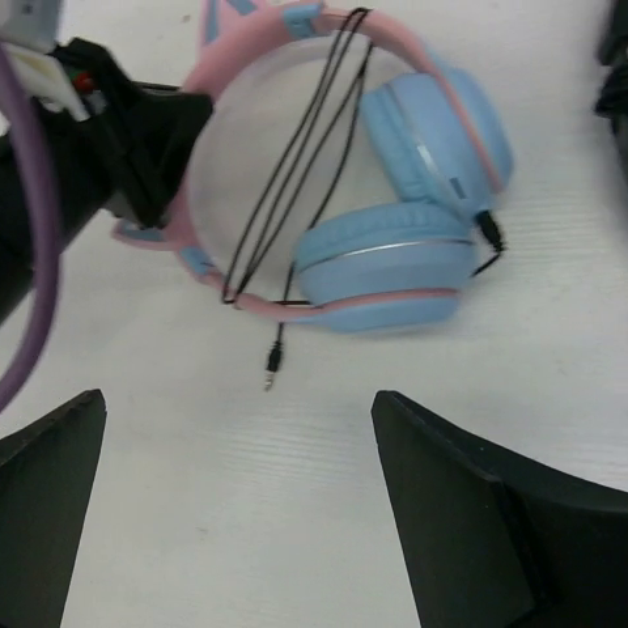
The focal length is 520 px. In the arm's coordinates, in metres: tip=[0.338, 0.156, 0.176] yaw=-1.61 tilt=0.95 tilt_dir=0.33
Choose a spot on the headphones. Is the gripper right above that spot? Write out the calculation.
Headphones: pixel (381, 267)
Going straight down, the gripper lands at: (377, 358)
Gap right in the picture ≈ 0.020 m
Gap up in the picture ≈ 0.047 m
Picture right, in the arm's axes = (cos(yaw), sin(yaw)) = (cos(-1.61), sin(-1.61)) = (-0.039, -0.999)
Picture up, in the arm's axes = (-sin(yaw), cos(yaw)) = (0.999, -0.039)
Move = gap right × picture right + gap up × picture up = 0.020 × (-0.039, -0.999) + 0.047 × (0.999, -0.039) = (0.046, -0.022) m
Goal = tip + move = (0.338, 0.156) + (0.046, -0.022) = (0.384, 0.134) m
Length of the move = √(0.046² + (-0.022)²) = 0.051 m
Lined up (within 0.02 m)? 0.051 ≥ 0.02, so no
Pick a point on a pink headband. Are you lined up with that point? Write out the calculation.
Pink headband: pixel (258, 33)
Going straight down, the gripper lands at: (377, 358)
Gap right in the picture ≈ -0.056 m
Gap up in the picture ≈ 0.194 m
Picture right, in the arm's axes = (cos(yaw), sin(yaw)) = (cos(-1.61), sin(-1.61)) = (-0.039, -0.999)
Picture up, in the arm's axes = (-sin(yaw), cos(yaw)) = (0.999, -0.039)
Move = gap right × picture right + gap up × picture up = -0.056 × (-0.039, -0.999) + 0.194 × (0.999, -0.039) = (0.196, 0.048) m
Goal = tip + move = (0.338, 0.156) + (0.196, 0.048) = (0.534, 0.204) m
Length of the move = √(0.196² + 0.048²) = 0.202 m
Lined up (within 0.02 m)? 0.202 ≥ 0.02, so no
